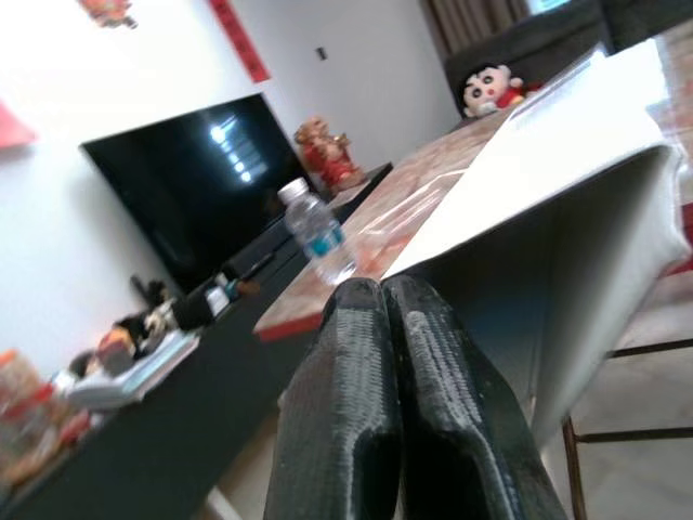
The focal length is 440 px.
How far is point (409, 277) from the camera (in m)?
0.090
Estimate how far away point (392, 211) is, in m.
0.720
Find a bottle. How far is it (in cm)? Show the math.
Location: (311, 237)
Edge pixels: (299, 243), (335, 219)
Size in pixels = sqrt((335 - 299)^2 + (243 - 219)^2) = 43 px
True size ≈ 5.5 cm
Depth = focal length * true size / size in pixels = 440 * 5.5 / 43 = 56.3 cm
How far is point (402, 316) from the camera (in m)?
0.074
